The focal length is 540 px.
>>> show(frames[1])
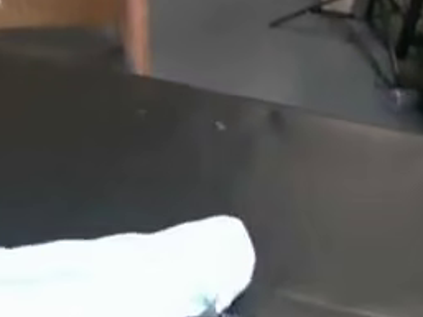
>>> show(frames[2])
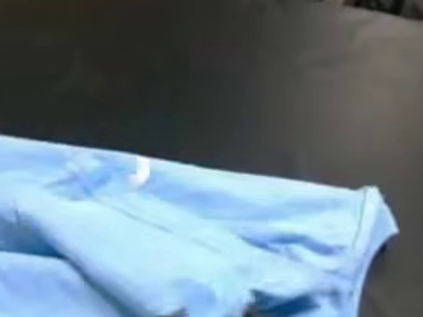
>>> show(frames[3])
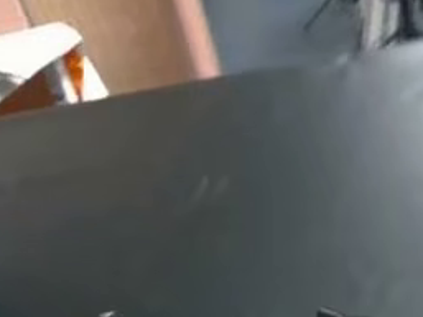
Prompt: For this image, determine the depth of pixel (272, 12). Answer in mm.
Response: About 4013 mm.

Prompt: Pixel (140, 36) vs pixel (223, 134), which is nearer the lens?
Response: Pixel (223, 134).

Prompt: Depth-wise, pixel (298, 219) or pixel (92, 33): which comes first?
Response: Pixel (298, 219).

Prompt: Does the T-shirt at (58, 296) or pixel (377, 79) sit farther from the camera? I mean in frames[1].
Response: Pixel (377, 79).

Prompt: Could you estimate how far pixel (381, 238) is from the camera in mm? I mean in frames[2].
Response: About 301 mm.

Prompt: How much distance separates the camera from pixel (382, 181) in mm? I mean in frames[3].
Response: About 382 mm.

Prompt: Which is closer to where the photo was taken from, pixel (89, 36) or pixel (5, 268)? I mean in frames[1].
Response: Pixel (5, 268).

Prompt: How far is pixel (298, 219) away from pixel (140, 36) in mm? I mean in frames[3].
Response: About 1779 mm.

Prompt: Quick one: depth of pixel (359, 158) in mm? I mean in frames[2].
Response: About 376 mm.

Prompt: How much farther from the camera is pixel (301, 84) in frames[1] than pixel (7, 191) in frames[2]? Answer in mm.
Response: 1640 mm.

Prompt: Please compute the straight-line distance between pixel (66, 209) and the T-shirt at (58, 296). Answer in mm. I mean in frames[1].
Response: About 53 mm.

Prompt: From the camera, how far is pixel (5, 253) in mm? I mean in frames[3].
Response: About 434 mm.

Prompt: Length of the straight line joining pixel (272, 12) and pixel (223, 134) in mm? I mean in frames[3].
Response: About 3669 mm.

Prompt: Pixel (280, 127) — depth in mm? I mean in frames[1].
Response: About 328 mm.

